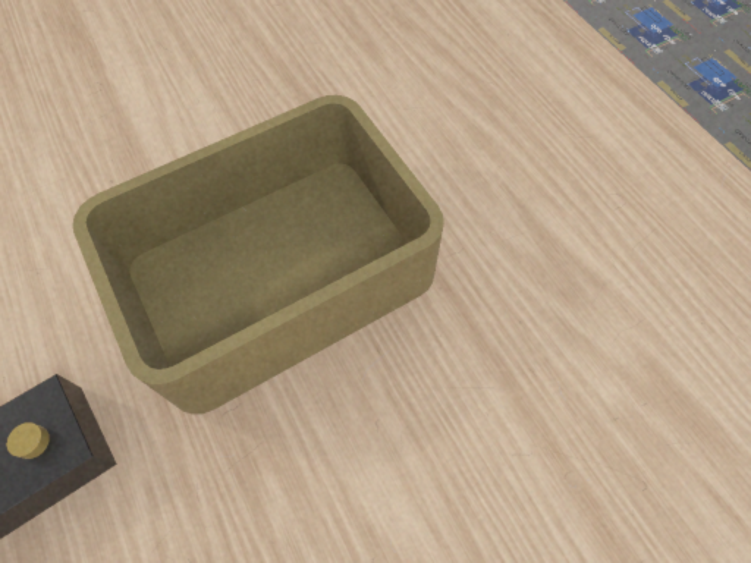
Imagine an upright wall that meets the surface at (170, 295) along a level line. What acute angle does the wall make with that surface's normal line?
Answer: 0°
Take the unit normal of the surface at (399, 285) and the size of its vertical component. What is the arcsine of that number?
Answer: 0°
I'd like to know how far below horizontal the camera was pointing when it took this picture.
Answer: 63°
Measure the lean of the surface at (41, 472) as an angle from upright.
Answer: 90°
